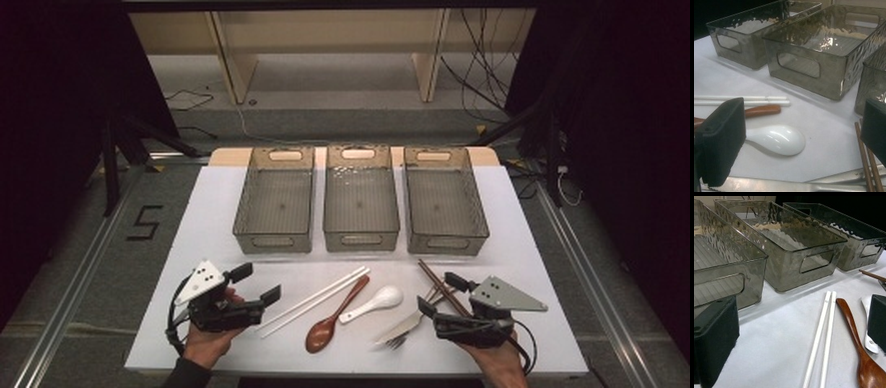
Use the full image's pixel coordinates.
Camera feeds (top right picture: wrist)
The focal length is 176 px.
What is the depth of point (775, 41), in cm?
27.9
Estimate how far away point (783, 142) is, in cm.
21.7
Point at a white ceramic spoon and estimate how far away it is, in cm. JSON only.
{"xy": [778, 140], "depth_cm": 21.9}
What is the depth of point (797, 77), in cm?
29.4
